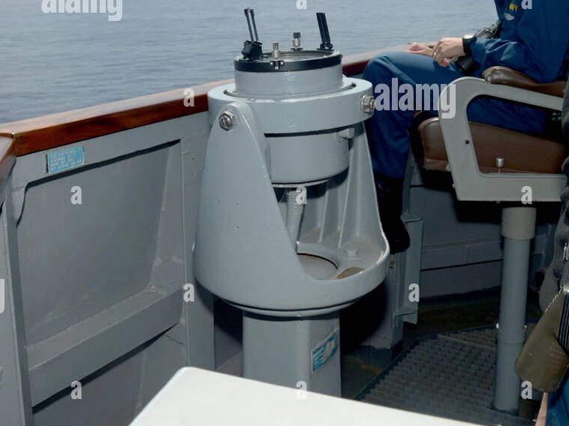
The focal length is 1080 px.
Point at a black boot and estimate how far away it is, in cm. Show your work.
Location: (391, 211)
Edge pixels: (382, 173), (399, 252)
Size in the image = sqrt((399 - 382)**2 + (252 - 173)**2) = 81 px
Physical size ~ 24.4 cm
Distance = focal length * physical size / size in the image = 1080 * 24.4 / 81 = 325.3 cm
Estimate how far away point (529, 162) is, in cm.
286.5
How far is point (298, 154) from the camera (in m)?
2.254
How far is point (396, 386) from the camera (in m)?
3.208
